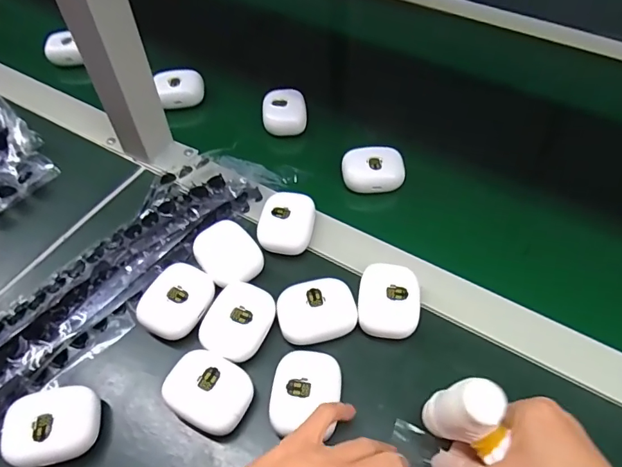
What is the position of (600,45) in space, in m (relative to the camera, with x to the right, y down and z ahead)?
(0.406, -0.264, 0.651)

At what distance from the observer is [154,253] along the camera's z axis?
1.271ft

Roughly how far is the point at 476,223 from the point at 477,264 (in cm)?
8.4

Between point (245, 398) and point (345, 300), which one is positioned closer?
point (245, 398)

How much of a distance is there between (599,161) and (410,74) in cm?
35.9

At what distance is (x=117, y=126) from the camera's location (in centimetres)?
45.1

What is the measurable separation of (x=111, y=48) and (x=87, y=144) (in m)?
0.14

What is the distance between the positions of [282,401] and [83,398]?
135 millimetres

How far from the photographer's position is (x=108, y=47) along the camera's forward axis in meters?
0.38

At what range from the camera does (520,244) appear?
0.88 m

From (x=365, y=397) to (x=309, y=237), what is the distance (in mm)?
139

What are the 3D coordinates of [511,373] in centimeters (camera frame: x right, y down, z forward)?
(14.8, 10.3, 34.3)

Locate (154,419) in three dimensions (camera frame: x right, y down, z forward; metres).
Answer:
(-0.111, 0.133, 0.331)

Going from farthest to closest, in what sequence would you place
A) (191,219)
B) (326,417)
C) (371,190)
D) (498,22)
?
(498,22), (371,190), (191,219), (326,417)

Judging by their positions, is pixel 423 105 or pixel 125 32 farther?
pixel 423 105

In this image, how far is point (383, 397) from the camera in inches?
13.32

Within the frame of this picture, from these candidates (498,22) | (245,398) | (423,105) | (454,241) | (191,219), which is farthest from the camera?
(454,241)

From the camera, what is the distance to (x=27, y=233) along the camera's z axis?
445mm

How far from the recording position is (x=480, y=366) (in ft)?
1.14

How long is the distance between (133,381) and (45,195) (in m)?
0.23

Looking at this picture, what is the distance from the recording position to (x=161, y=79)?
0.53 meters

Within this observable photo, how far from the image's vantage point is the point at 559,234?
858 mm

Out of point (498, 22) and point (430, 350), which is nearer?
point (430, 350)
